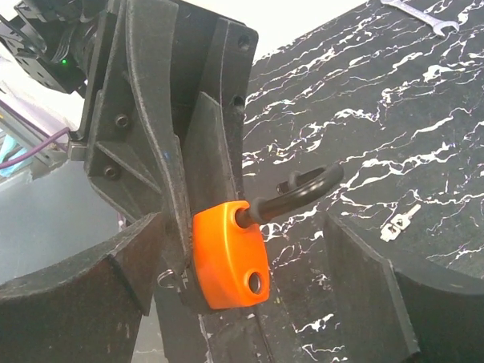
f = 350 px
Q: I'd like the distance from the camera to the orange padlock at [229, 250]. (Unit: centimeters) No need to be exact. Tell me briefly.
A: Measured from the camera, the orange padlock at [229, 250] is 14 centimeters away.
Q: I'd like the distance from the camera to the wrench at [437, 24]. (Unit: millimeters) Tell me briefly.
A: From where the picture was taken, the wrench at [437, 24] is about 585 millimeters away.
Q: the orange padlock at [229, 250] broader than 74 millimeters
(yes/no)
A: No.
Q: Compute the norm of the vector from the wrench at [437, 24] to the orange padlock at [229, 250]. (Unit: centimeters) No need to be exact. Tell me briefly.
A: The distance separating the wrench at [437, 24] and the orange padlock at [229, 250] is roughly 63 centimeters.
